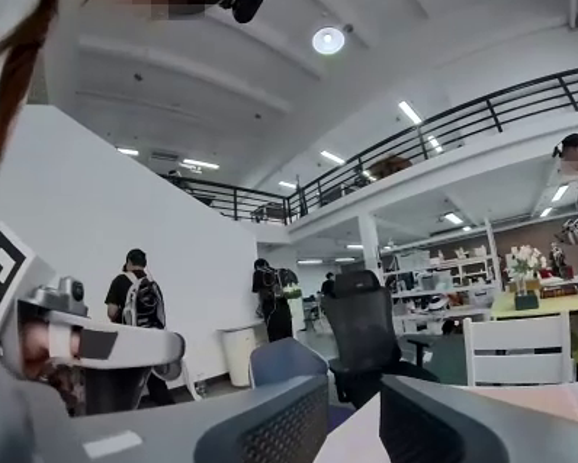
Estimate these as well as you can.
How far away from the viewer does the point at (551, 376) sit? Roughly 25.2 centimeters from the viewpoint.
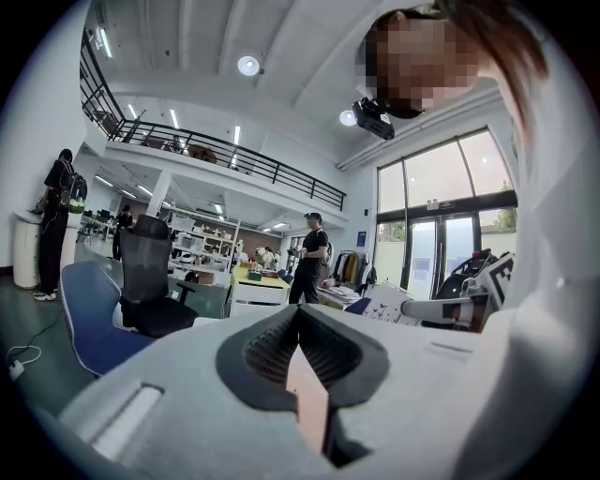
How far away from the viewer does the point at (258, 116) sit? Roughly 364.4 centimeters from the viewpoint.
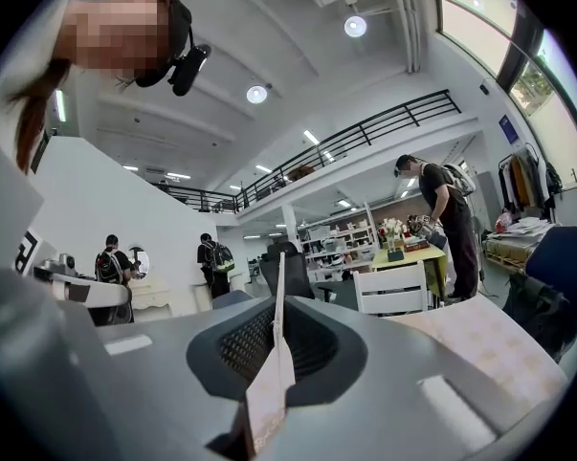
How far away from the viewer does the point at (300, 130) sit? Roughly 476.9 centimeters from the viewpoint.
